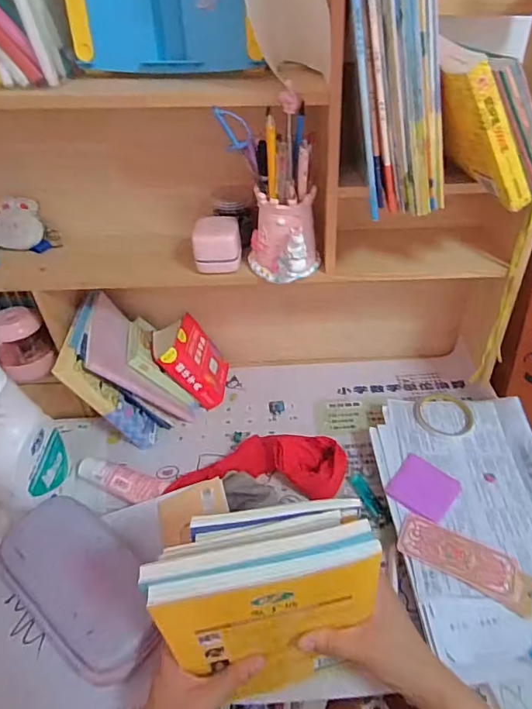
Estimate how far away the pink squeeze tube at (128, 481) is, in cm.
61.7
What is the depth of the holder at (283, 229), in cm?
56.2
